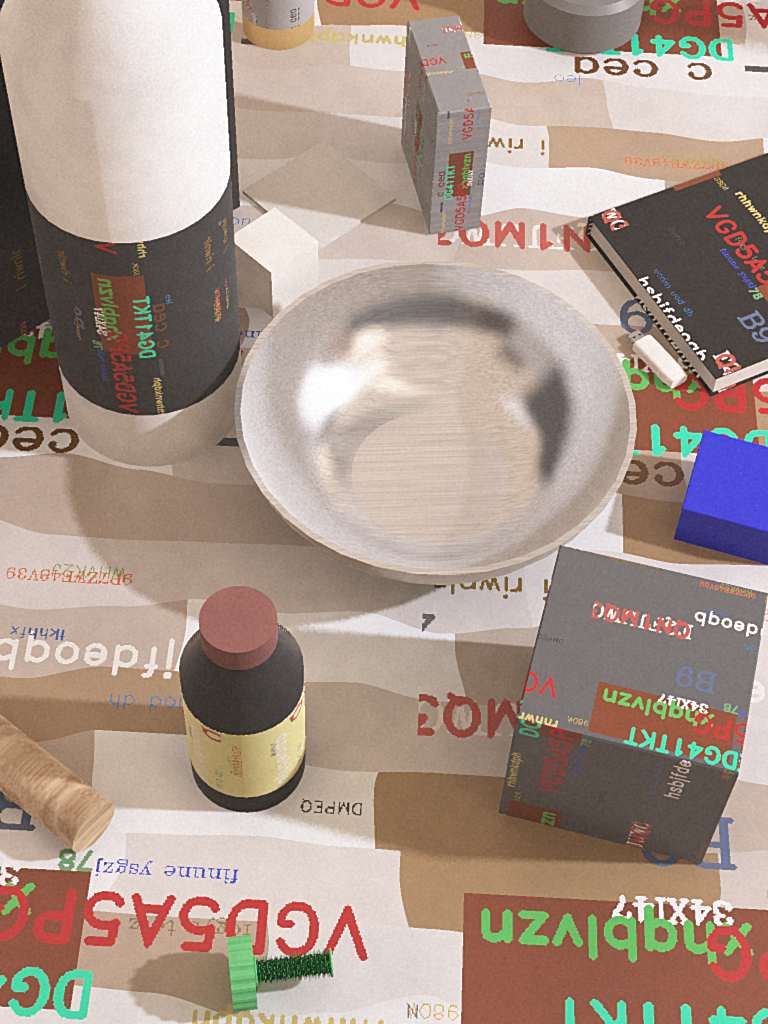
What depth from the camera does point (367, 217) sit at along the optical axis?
37.71 inches

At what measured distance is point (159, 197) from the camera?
2.349 feet

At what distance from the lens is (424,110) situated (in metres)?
0.914

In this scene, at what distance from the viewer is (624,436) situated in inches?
31.99

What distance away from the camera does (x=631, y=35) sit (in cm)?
104.3

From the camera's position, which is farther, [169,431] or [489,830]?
[169,431]

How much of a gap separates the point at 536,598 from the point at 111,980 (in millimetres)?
259

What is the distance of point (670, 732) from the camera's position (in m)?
0.686

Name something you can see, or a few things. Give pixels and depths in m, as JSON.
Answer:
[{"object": "bolt", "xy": [268, 970], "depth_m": 0.694}, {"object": "box", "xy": [634, 704], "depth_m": 0.693}]

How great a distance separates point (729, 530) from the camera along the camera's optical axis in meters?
0.823

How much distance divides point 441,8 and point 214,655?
54.0cm

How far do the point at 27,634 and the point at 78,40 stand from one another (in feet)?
0.907

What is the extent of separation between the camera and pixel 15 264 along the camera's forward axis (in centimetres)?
86.4

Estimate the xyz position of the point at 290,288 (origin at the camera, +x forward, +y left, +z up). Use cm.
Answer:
(91.0, 4.8, 11.5)

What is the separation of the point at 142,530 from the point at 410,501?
0.421 feet

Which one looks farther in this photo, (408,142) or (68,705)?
(408,142)

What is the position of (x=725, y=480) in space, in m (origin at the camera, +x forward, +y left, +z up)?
(0.831, -0.161, 0.015)

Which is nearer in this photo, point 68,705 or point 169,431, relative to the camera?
point 68,705
